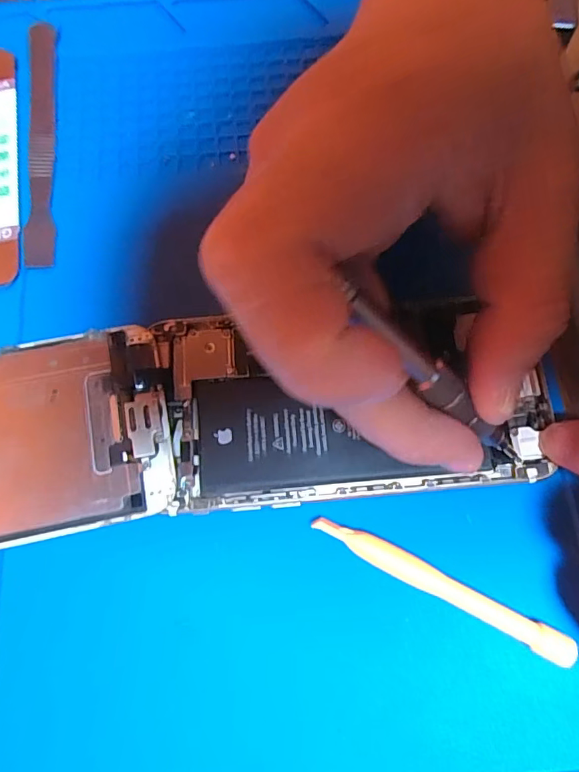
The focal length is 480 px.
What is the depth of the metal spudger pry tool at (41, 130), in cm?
19.8
